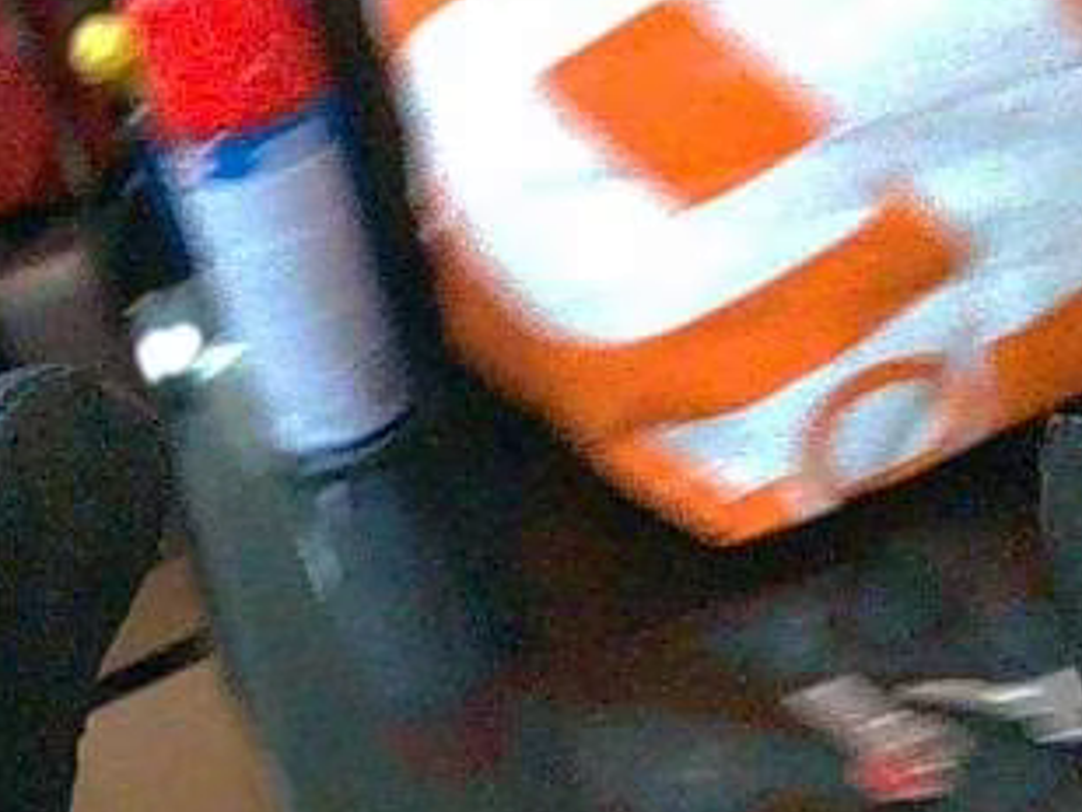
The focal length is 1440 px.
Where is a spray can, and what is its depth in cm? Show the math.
Position in the image: (243, 106)
Opposite edges: (187, 228), (353, 184)
Apparent span = √((353 − 187)² + (228 − 184)²) = 172 px
Physical span ≈ 6.4 cm
Depth = focal length × physical span / apparent span = 1440 × 6.4 / 172 = 53.6 cm
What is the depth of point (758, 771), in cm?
41.2
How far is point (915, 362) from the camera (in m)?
0.456
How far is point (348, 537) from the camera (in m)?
0.552
